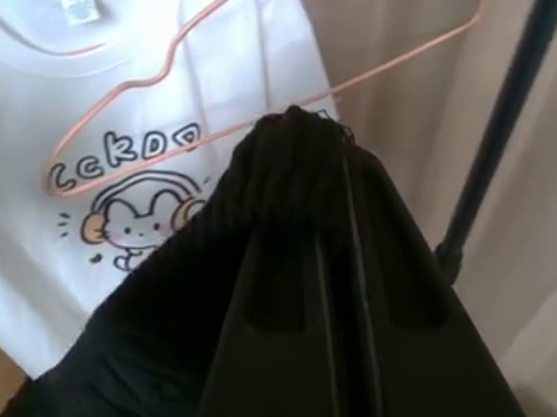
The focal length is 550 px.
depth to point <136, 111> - 56 centimetres
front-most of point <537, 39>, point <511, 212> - point <537, 39>
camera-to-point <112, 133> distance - 57 centimetres
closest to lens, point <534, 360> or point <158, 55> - point <158, 55>
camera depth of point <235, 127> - 64 centimetres
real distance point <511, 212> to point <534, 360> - 39 centimetres
